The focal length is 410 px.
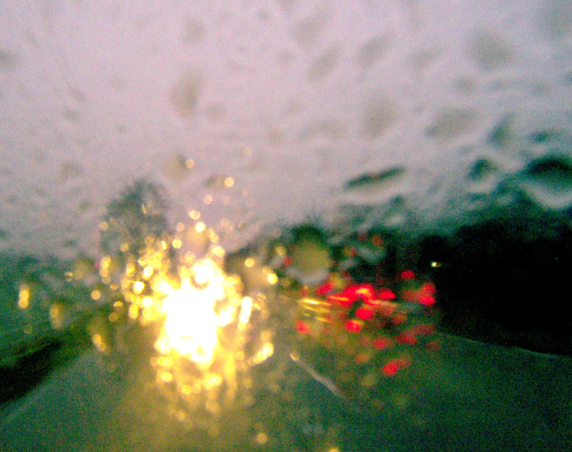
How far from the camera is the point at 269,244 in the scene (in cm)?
5852

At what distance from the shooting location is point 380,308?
7367mm

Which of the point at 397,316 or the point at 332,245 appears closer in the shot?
the point at 397,316

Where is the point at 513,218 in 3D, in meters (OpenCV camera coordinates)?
(7.52, -0.13, 16.58)

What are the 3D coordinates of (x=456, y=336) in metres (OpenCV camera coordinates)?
(2.60, 1.80, 7.21)

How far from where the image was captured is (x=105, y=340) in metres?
9.94

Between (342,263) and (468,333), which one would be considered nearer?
(468,333)

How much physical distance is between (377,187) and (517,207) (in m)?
18.6

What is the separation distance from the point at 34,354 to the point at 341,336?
6253mm

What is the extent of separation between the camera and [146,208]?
3872 cm

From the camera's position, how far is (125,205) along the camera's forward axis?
38811mm

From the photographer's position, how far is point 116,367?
6912 millimetres

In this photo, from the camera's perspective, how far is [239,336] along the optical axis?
1039 cm

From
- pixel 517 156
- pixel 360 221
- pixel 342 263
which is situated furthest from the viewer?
pixel 360 221

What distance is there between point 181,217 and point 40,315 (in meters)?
16.9

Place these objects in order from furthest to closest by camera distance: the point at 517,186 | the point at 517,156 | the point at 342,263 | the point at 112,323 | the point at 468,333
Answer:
the point at 342,263, the point at 517,156, the point at 517,186, the point at 112,323, the point at 468,333

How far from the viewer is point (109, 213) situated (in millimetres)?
37680

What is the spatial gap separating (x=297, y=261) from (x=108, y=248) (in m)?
18.9

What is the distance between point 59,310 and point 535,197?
39732mm

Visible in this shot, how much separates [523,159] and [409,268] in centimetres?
824

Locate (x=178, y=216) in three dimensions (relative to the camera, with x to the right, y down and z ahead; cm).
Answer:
(-1131, -112, 4218)

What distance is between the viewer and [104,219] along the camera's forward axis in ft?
125

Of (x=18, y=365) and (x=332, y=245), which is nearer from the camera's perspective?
(x=18, y=365)
